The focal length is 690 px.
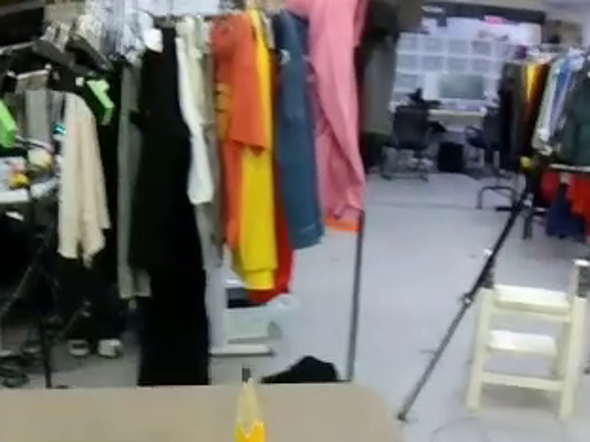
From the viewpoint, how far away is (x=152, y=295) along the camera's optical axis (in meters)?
1.94

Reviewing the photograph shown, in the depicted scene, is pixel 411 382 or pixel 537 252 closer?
pixel 411 382

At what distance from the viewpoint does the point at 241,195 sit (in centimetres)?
179.9

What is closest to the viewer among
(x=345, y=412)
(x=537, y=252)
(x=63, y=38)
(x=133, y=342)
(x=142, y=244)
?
(x=63, y=38)

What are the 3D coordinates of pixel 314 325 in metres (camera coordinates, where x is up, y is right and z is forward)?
(-0.515, 0.100, 3.361)

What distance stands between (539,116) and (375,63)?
124.84 inches

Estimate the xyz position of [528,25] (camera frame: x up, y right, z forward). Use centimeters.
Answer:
(172.5, 201.2, 556.1)

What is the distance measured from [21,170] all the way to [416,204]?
338.9cm

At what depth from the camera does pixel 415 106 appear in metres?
5.74

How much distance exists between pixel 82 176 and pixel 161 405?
114.6cm

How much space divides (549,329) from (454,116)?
305.1 cm

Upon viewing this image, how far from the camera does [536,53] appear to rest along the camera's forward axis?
5.46 meters

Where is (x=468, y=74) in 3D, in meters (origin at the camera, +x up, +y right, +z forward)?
(1.274, 1.477, 5.682)

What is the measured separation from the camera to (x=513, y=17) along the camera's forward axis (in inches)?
222.58

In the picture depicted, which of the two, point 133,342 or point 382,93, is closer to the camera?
point 382,93

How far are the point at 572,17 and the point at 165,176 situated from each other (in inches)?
197.50

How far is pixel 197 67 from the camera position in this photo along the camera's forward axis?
5.978ft

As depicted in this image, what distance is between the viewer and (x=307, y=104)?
183.3cm

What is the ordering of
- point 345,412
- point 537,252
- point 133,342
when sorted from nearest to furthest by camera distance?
point 345,412 < point 133,342 < point 537,252

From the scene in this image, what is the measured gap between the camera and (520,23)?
5.62m

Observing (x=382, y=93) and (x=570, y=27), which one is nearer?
(x=382, y=93)

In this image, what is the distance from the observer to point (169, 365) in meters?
2.01

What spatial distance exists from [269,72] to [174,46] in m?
0.28
